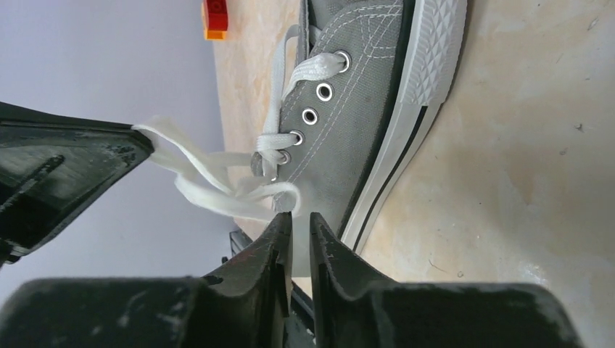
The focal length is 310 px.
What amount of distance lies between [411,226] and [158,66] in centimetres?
70.9

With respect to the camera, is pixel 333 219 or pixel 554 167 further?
pixel 333 219

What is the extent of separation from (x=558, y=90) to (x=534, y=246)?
0.179ft

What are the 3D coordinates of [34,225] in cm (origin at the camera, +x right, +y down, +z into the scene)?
(-13.5, 2.4, 15.3)

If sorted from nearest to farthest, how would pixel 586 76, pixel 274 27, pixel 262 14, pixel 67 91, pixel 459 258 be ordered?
pixel 586 76 → pixel 459 258 → pixel 274 27 → pixel 262 14 → pixel 67 91

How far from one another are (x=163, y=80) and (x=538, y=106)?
746 millimetres

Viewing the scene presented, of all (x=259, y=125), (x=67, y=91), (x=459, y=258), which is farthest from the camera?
(x=67, y=91)

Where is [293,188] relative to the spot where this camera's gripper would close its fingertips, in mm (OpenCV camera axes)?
(-4, -14, 30)

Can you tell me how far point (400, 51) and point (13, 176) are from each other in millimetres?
175

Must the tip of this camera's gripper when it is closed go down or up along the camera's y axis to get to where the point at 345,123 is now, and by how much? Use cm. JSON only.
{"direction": "up", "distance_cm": 4.5}

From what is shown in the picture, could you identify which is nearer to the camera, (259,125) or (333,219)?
(333,219)

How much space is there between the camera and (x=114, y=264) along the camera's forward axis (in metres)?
0.689

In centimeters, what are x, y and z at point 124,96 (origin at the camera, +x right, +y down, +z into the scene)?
(-39.8, -17.2, 67.4)

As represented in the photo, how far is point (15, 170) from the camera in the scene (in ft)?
0.449

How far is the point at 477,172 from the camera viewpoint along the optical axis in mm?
129

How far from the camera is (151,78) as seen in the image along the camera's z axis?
69.3 centimetres

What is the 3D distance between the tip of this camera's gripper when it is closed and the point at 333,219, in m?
0.042

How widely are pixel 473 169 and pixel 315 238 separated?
7.3cm

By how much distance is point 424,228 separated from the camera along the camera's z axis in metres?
0.162

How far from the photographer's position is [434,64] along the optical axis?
0.120 metres

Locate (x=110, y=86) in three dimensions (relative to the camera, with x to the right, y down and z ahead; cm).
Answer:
(-42.1, -19.1, 66.3)

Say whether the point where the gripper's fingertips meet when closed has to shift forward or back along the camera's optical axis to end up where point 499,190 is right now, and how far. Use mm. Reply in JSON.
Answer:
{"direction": "back", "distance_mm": 28}

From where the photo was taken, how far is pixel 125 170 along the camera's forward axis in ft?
0.485

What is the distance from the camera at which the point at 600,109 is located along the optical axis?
0.090 meters

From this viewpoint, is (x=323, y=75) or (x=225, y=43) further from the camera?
(x=225, y=43)

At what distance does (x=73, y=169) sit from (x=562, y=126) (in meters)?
0.194

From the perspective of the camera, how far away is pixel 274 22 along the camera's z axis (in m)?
0.325
